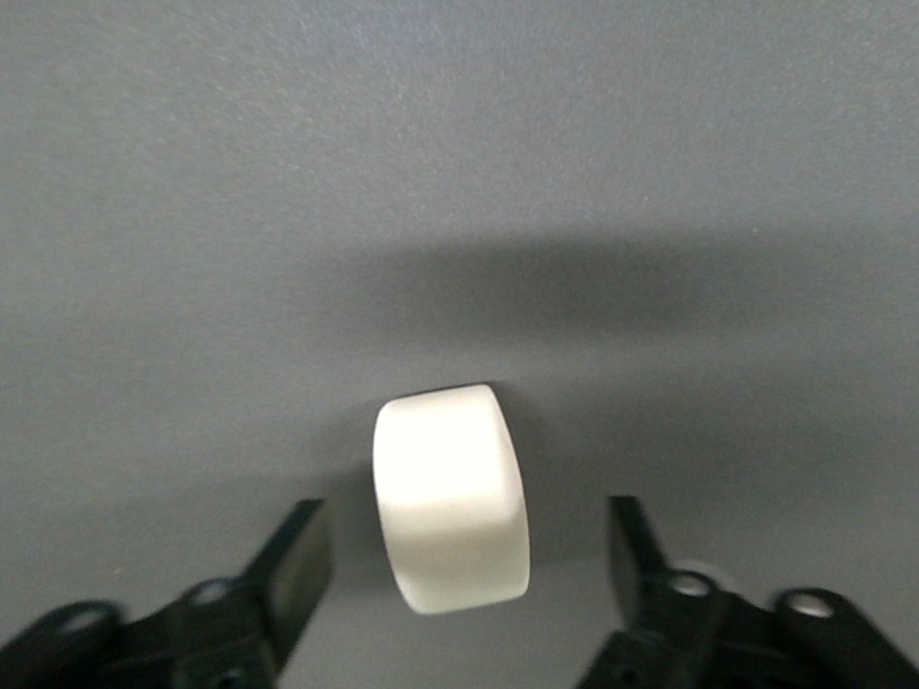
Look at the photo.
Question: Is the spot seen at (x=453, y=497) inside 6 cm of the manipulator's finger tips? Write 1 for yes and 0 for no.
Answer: 1

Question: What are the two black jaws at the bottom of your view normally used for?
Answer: Gripping

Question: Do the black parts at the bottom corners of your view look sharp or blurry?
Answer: Blurry

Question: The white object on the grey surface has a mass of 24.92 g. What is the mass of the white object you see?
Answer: 24.92 g

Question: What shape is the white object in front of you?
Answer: It looks like a short, thick cylinder lying on its side.

